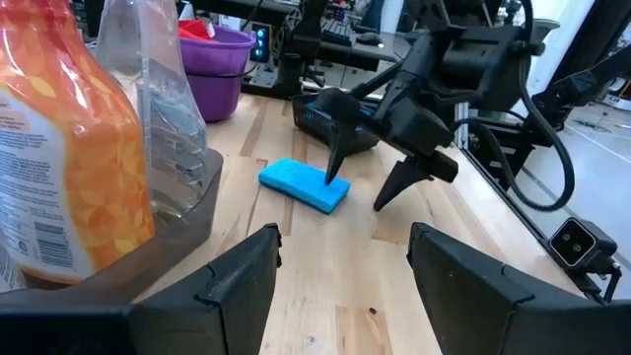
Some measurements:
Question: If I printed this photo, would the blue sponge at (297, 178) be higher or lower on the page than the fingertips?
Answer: The blue sponge at (297, 178) is higher in the photo.

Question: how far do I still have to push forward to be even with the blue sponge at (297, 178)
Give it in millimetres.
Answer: Something like 281 mm.

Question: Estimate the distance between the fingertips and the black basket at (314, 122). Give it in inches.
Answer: roughly 17.5 in

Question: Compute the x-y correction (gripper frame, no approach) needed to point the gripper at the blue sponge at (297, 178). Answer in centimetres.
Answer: Go 3.7 cm to the left and 7.9 cm down.

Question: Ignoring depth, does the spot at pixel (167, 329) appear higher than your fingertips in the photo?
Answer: No.

